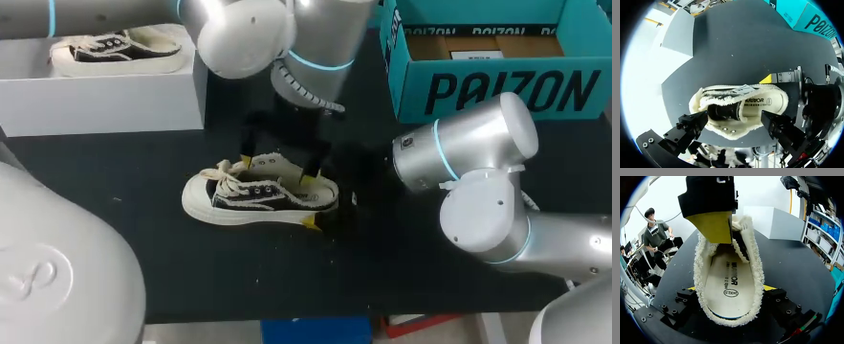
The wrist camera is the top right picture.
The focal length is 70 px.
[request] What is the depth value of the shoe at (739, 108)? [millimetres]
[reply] roughly 129 millimetres
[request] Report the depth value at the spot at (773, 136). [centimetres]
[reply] roughly 6.0 centimetres
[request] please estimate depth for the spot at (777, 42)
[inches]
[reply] roughly 6.3 inches
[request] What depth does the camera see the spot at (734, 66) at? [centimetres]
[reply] roughly 20.0 centimetres
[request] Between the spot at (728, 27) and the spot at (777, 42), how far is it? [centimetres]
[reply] roughly 17.1 centimetres
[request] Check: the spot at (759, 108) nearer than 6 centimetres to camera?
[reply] no
